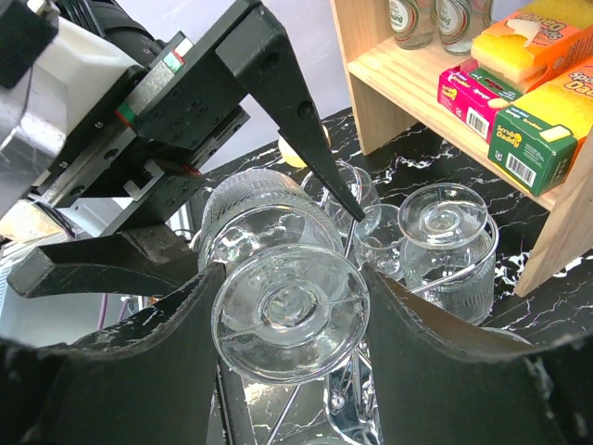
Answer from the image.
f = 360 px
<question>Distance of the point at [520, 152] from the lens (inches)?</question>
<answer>13.7 inches</answer>
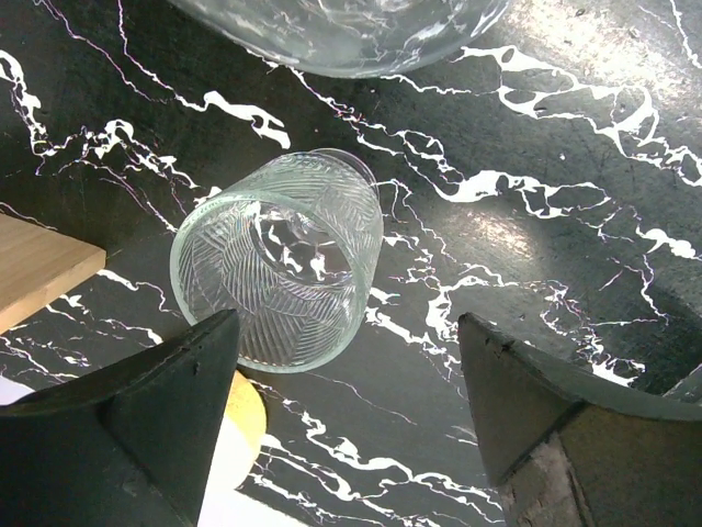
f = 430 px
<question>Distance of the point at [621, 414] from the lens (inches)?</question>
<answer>2.4 inches</answer>
